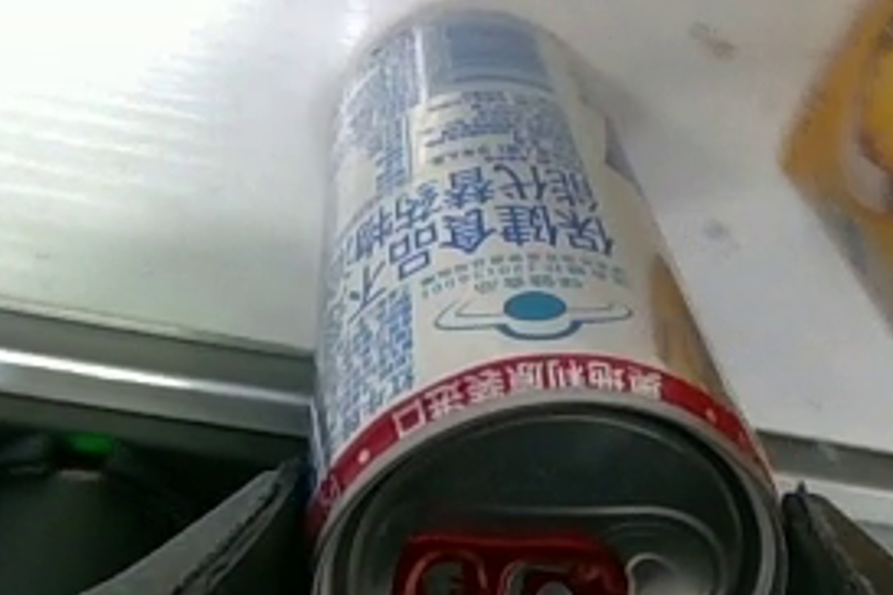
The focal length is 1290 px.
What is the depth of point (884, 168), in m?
0.21
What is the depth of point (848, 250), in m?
0.23
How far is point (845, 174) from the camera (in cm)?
22.1
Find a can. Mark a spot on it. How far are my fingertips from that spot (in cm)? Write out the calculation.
Where the fingertips would meet: at (553, 514), depth ≈ 14.9 cm
Can: at (547, 518), depth ≈ 13.1 cm
Ahead = object depth - fingertip depth = 13.1 - 14.9 = -1.8 cm
Right of the fingertips ≈ 0.0 cm
Down from the fingertips ≈ -0.2 cm
Distance = √(ahead² + right² + down²) = √((-1.8)² + 0.0² + (-0.2)²) = 1.8 cm
